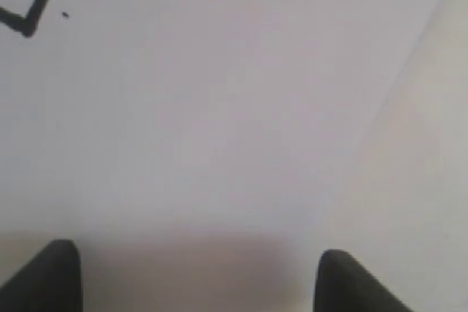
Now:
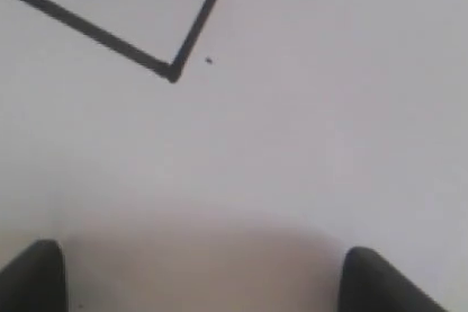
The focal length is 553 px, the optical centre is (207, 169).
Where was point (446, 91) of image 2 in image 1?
[344, 15]
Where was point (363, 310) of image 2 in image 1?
on the gripper
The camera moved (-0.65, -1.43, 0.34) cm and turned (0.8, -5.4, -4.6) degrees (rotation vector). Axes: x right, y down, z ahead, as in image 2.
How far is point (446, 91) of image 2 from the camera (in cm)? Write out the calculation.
Match in image 1: (344, 15)
Lens distortion: small
Without the rotation = (344, 15) rotated by (-0.8, 5.4, 4.6) degrees = (412, 33)
Parallax in y = 33 - 91 = -58 px
Pixels from centre = 33 - 169 = -136 px
Depth = (focal length * move down - pixels from centre * move ahead) / parallax = (553 * (-1.43) - (-136) * 0.34) / (-58) = (-790.79 - (-46.24)) / (-58) = -744.55 / (-58) = 12.8 cm
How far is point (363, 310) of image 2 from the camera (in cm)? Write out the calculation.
Match in image 1: it moves with the camera, so can't triangulate
Estimated depth ~ 10.1 cm
